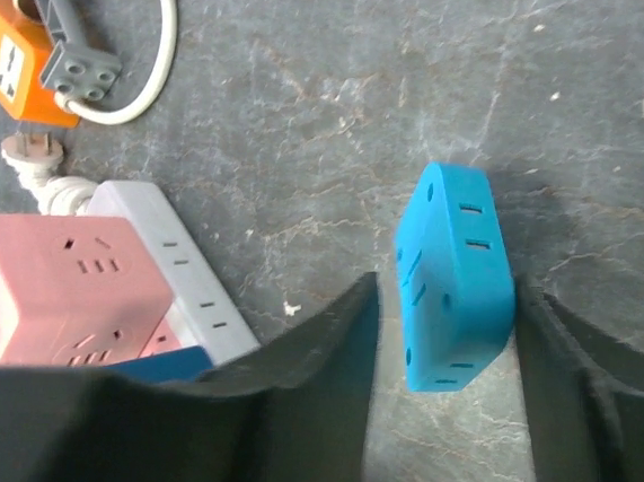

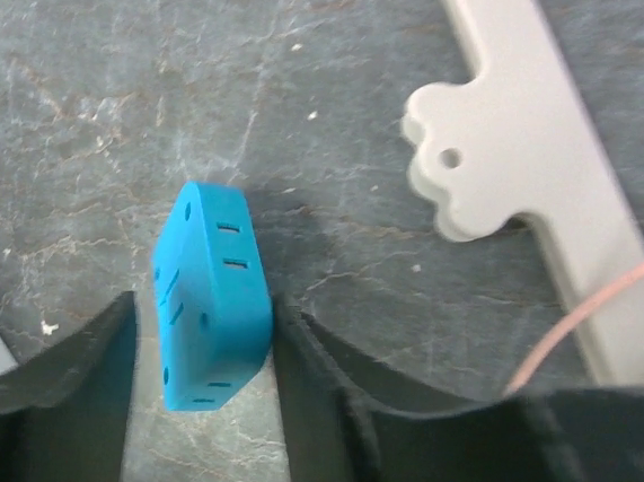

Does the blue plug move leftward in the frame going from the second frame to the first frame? No
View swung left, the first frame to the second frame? No
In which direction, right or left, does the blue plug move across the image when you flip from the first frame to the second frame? Left
